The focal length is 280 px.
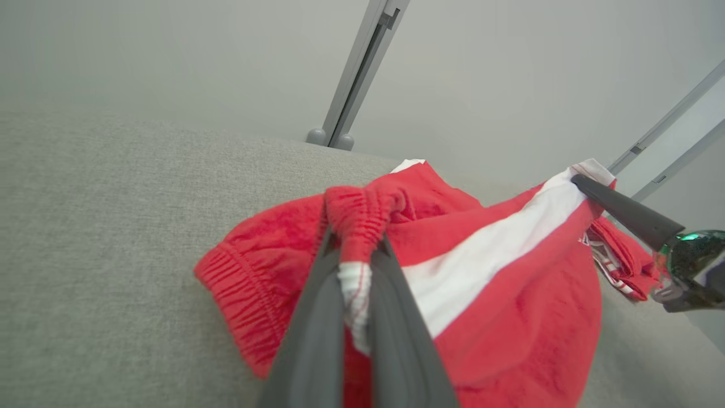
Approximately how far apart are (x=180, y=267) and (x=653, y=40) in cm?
109.8

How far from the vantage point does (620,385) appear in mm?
214

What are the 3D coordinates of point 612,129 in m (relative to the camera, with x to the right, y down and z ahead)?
(0.823, -0.218, 0.885)

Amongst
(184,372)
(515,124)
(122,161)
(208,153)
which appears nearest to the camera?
(184,372)

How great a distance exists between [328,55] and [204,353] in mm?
508

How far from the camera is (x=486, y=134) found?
0.76 meters

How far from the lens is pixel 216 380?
11.6 cm

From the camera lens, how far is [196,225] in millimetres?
170

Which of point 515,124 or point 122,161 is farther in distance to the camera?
point 515,124

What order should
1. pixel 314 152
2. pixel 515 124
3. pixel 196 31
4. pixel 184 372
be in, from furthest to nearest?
pixel 515 124, pixel 196 31, pixel 314 152, pixel 184 372

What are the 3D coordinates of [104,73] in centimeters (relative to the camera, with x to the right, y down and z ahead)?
(-41.5, -19.8, 42.9)

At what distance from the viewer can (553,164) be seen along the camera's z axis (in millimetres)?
935

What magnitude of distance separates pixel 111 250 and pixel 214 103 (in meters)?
0.44

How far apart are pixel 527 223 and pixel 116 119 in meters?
0.33

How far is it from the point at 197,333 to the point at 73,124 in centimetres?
20.0

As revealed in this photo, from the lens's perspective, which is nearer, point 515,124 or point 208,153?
point 208,153

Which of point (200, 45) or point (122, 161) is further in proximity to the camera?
point (200, 45)

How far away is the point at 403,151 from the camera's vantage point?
0.72 meters

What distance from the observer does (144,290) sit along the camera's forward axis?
0.429 ft

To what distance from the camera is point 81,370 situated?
10.1 centimetres

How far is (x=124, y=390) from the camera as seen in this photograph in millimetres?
102

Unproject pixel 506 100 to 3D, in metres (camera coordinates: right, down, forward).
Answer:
(0.364, -0.241, 0.692)

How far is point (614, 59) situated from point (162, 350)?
3.363ft
